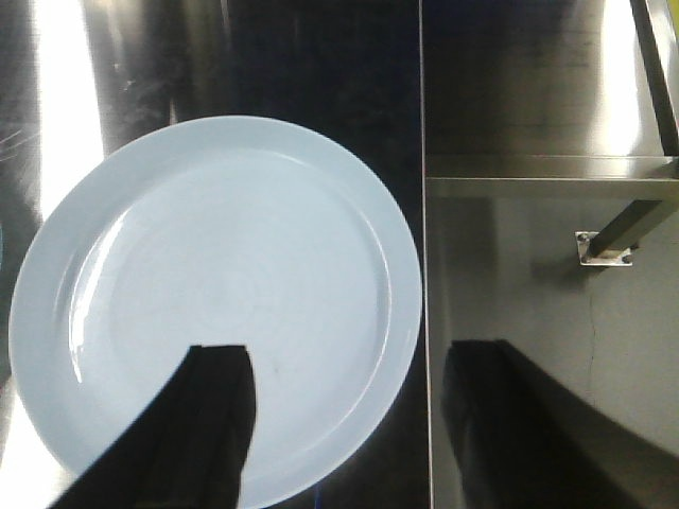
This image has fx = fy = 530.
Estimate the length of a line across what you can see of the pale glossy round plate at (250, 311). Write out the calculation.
Actual size ~ 18.4 cm
Edge pixels: (23, 264), (414, 346)
Size in pixels = sqrt((414 - 23)**2 + (346 - 264)**2) = 400 px
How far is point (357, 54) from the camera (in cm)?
31.5
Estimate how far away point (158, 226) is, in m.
0.275
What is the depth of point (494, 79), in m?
0.808
